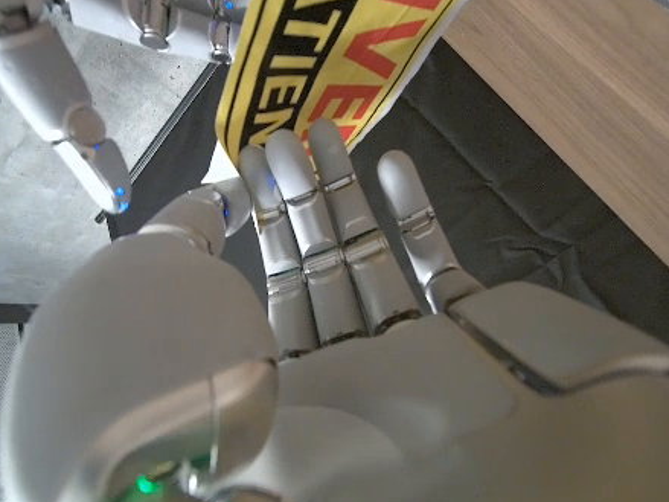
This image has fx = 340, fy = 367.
Which one is farther, camera-wise: the surface at (371,411) or the surface at (668,177)? Answer: The surface at (668,177).
quick q: the surface at (116,225) farther from cam than the surface at (566,70)? Reply YES or NO. Answer: YES.
What's the as-the-crow-flies distance from the surface at (566,70) to the surface at (22,153) (cm)? Answer: 111.4 cm.
Give me the range from the camera to the surface at (451,290). Give it in cm. Answer: 12.6 cm.
What's the as-the-crow-flies distance from the surface at (668,177) to the surface at (451,290) (cm)? Answer: 32.1 cm.
Length of the straight line joining the surface at (540,45) and the surface at (116,225) (cm)? Answer: 98.6 cm.
